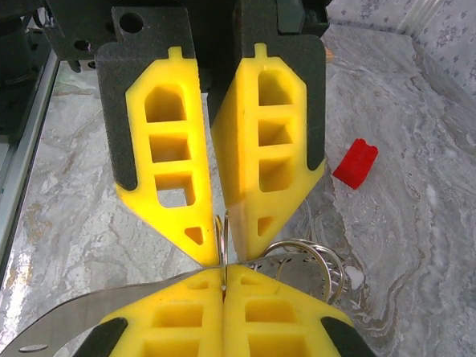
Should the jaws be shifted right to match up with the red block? yes
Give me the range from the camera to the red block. 35.6cm
